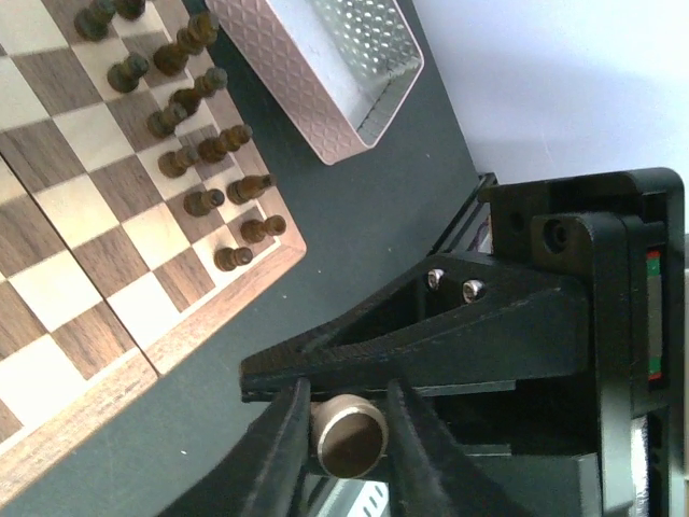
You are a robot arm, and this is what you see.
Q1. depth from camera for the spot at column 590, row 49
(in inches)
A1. Approx. 20.6 inches

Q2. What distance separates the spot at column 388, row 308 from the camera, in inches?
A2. Approx. 5.0 inches

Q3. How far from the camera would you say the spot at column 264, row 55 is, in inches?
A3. Approx. 12.8 inches

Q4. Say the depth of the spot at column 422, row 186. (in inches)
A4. Approx. 20.4 inches

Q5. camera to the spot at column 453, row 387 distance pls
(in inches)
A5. Approx. 3.6 inches

